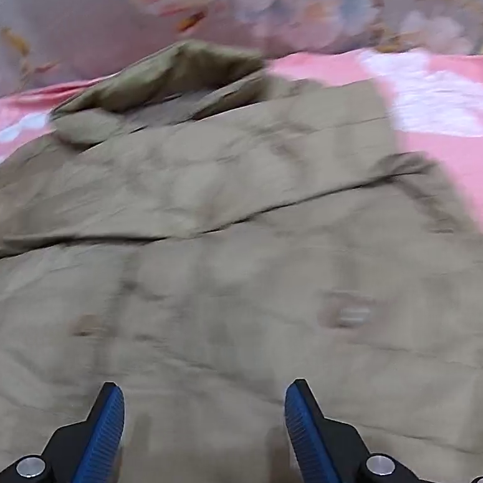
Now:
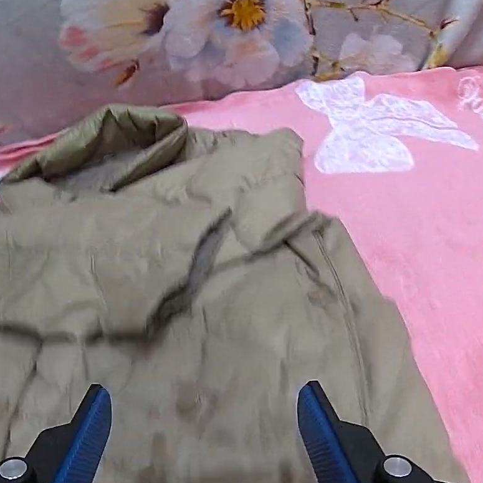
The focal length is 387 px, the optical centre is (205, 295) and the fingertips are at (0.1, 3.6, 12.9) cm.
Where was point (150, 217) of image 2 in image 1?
[242, 142]
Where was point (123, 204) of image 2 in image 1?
[207, 131]
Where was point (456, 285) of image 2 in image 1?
out of view
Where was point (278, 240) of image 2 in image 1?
[386, 174]
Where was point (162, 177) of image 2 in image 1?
[245, 112]
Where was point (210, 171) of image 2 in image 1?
[303, 106]
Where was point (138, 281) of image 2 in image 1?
[229, 203]
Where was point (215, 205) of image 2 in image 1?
[317, 134]
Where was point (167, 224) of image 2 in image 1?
[263, 149]
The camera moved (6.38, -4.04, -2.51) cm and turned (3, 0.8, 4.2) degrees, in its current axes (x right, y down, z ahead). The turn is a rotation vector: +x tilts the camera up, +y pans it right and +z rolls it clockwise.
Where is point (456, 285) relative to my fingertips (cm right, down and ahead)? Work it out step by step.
Match in image 1: out of view, so can't triangulate
Depth by eye ≈ 22.3 cm
Right of the camera ≈ 17.1 cm
Down from the camera ≈ -0.7 cm
Offset = (right, down, depth) - fingertips = (17.1, -0.7, 22.3) - (0.1, 3.6, 12.9) = (17.0, -4.3, 9.4) cm
If I closed now, would that point be between the fingertips? no
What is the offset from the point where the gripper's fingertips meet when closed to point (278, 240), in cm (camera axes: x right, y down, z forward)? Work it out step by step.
Match in image 1: (386, 174)
Lens distortion: too large to triangulate
Depth by eye ≈ 25.8 cm
Right of the camera = (x - centre x) × depth / focal length = (278 - 205) × 25.8 / 387 = 4.9 cm
Down from the camera = (y - centre y) × depth / focal length = (240 - 295) × 25.8 / 387 = -3.7 cm
Offset = (right, down, depth) - fingertips = (4.9, -3.7, 25.8) - (0.1, 3.6, 12.9) = (4.8, -7.3, 12.9) cm
If I closed now, would that point be between the fingertips? no
